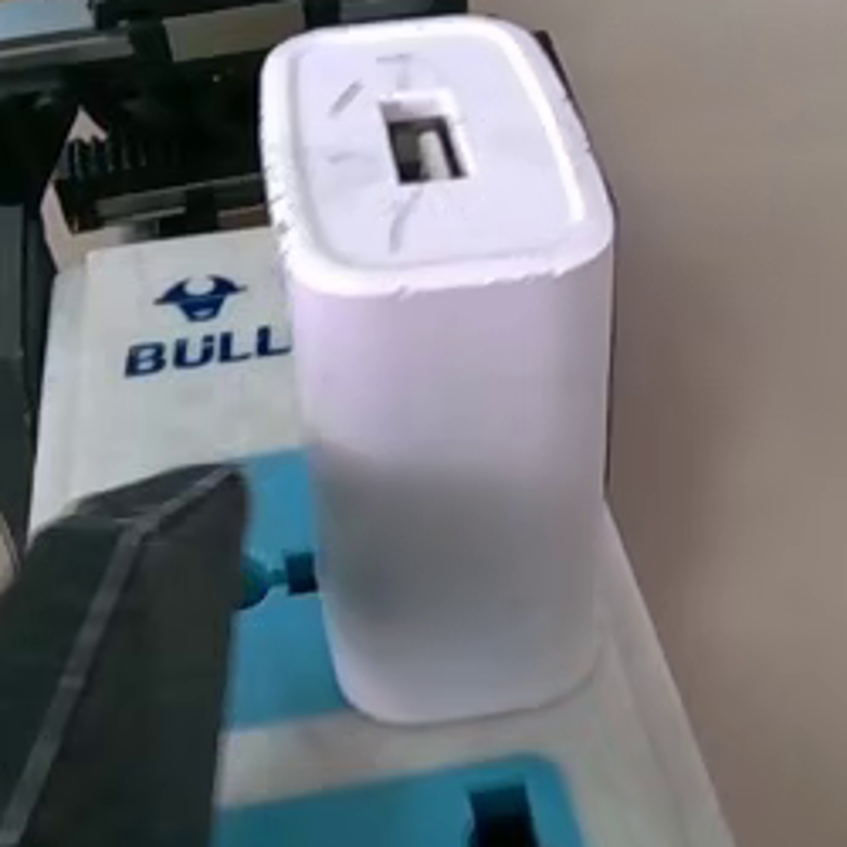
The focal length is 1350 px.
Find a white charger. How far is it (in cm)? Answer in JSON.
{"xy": [435, 188], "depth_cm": 11.5}
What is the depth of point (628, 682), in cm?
12.8
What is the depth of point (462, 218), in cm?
11.0
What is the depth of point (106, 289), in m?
0.174
